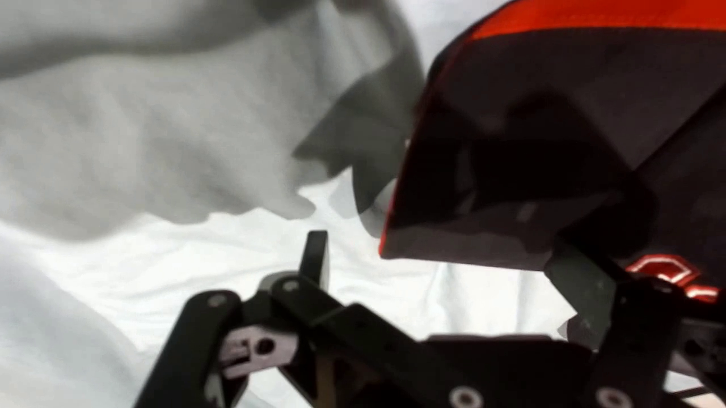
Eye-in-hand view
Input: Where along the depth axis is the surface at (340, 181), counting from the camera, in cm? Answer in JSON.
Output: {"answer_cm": 16.3}
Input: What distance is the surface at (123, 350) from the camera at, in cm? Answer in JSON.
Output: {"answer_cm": 23.0}
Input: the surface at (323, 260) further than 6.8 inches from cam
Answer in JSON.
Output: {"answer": false}
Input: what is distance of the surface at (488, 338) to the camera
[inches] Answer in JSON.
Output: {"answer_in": 3.9}
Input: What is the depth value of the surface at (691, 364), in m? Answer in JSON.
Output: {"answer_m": 0.116}
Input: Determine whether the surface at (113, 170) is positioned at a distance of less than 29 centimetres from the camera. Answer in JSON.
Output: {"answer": true}
